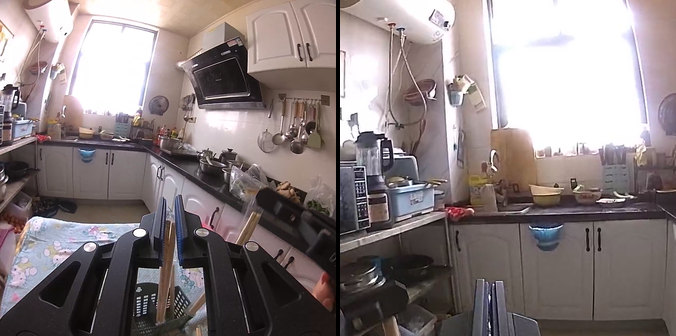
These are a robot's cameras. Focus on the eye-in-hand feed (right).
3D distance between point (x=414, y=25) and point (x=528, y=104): 1.04 m
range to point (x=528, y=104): 2.46 m
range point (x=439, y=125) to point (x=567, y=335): 1.58 m
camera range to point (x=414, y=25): 1.86 m
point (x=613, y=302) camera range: 1.65 m
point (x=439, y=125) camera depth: 2.20 m
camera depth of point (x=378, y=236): 1.24 m
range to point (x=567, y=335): 1.67 m
